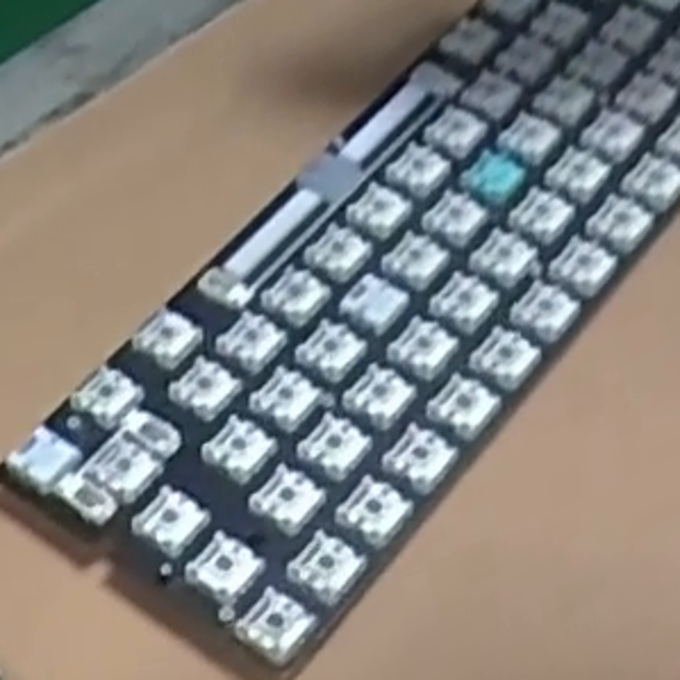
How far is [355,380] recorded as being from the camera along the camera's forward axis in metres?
0.353

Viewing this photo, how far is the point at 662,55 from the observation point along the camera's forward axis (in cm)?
42.4

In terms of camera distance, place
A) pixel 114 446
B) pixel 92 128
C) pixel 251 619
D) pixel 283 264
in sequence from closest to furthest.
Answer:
pixel 251 619, pixel 114 446, pixel 283 264, pixel 92 128

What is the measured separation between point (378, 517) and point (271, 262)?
0.086 meters

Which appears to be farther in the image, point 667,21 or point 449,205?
point 667,21

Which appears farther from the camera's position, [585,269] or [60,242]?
[60,242]

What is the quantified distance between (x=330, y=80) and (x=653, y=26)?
10.1cm

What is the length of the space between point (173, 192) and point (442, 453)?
0.140m

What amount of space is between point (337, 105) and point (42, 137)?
0.308 ft

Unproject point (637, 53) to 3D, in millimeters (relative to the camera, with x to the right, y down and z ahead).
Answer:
(89, -85, 428)

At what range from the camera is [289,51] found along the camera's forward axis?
0.458 metres

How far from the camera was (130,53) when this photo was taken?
1.506 feet

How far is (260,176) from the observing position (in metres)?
0.440

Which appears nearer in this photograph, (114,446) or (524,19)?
(114,446)

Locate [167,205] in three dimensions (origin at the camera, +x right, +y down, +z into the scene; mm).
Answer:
(-53, -41, 426)

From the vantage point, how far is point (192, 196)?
43.0 cm

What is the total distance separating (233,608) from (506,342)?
3.99 inches

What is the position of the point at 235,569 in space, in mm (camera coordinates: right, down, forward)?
(-24, 53, 319)

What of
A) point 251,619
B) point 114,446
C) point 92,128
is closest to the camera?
point 251,619

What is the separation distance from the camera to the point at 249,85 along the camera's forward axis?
17.66 inches

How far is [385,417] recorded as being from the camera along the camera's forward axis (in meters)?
0.346

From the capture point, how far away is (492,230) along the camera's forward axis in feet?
1.258

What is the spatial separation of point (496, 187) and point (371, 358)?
0.225ft
